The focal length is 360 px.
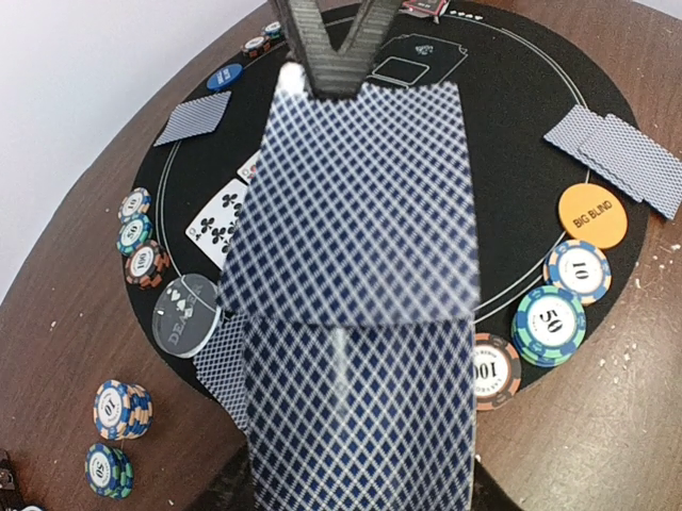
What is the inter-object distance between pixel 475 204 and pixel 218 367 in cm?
19.4

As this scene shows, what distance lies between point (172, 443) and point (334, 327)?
0.693 ft

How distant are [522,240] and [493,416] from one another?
0.105 meters

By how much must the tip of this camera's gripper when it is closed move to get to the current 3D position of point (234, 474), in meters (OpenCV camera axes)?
(-0.027, -0.006, -0.024)

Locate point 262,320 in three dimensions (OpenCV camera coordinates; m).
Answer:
(-0.016, 0.010, 0.064)

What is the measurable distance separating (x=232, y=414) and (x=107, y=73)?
1.515 feet

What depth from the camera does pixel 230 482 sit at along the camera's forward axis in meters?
0.066

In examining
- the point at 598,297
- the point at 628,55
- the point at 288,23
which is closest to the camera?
the point at 288,23

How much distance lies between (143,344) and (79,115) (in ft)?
1.144

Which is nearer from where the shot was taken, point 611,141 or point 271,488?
point 271,488

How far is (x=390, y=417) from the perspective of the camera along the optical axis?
0.061 metres

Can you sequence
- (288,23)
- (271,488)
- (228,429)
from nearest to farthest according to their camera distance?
(271,488) < (288,23) < (228,429)

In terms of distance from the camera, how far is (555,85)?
248mm

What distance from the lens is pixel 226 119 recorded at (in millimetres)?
330

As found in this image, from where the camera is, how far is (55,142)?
343 millimetres

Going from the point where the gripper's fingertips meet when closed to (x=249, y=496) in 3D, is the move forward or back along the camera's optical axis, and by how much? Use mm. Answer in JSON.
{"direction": "back", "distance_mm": 28}

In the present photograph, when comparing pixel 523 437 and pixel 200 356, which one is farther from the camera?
pixel 200 356

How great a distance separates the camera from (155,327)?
9.13 inches

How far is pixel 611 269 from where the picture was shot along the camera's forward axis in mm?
175

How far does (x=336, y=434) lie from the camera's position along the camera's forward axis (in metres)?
0.060

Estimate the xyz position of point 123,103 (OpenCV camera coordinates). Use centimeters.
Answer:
(-32.0, -22.9, 40.1)

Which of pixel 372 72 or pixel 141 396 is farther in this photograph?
pixel 372 72

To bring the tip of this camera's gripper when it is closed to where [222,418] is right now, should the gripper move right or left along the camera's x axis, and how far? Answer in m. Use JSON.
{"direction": "left", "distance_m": 0.082}

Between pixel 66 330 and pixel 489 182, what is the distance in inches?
15.54

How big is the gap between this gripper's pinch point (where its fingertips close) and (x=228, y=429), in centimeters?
13.8

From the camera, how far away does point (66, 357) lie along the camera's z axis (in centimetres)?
26.0

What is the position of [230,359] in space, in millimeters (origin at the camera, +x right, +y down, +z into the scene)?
(-75, 59, 213)
